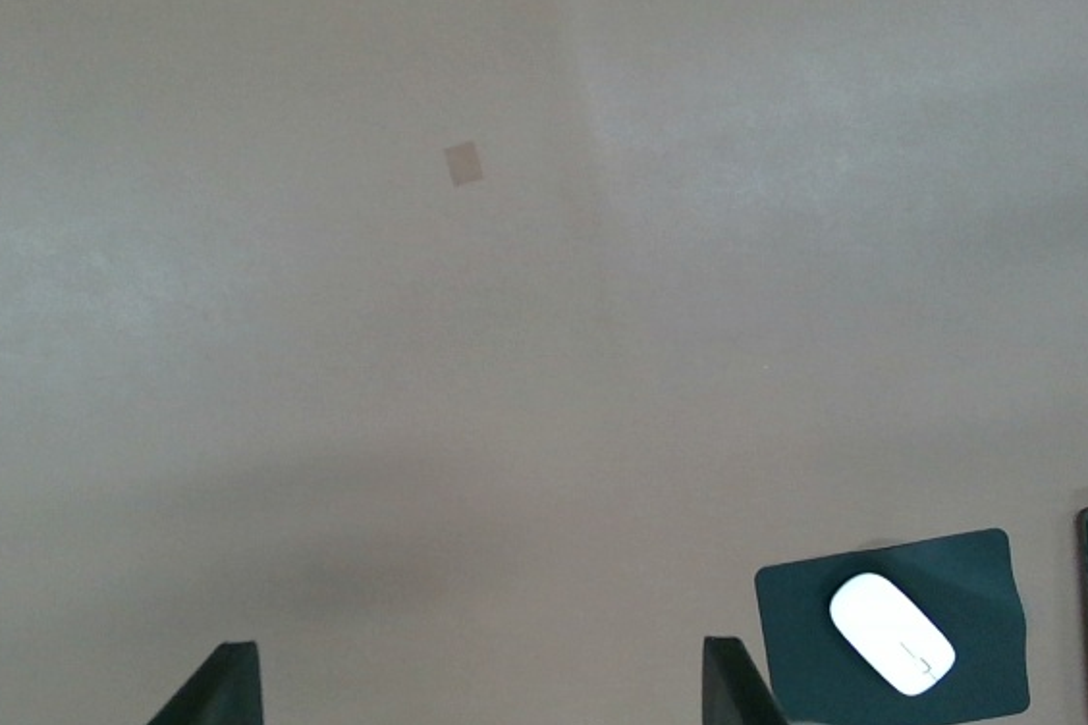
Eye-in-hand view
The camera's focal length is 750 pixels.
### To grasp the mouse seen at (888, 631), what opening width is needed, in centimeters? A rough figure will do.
6cm

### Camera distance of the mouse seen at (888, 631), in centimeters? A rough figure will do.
59cm

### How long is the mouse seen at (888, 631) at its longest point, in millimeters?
109mm

